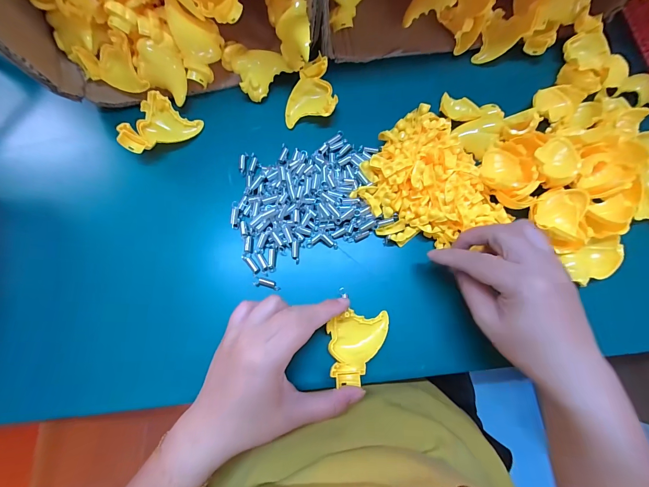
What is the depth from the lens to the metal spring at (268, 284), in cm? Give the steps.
Opposite edges: (253, 282), (280, 288)
True span across the view ≈ 2.7 cm
Apparent span = √((280 - 253)² + (288 - 282)²) = 28 px
Focal length ≈ 300 px
Distance = focal length · true span / apparent span = 300 · 2.7 / 28 = 28.9 cm
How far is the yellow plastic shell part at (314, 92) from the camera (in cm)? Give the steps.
Opposite edges: (325, 57), (288, 128)
True span across the view ≈ 8.7 cm
Apparent span = √((325 - 288)² + (128 - 57)²) = 80 px
Distance = focal length · true span / apparent span = 300 · 8.7 / 80 = 32.6 cm
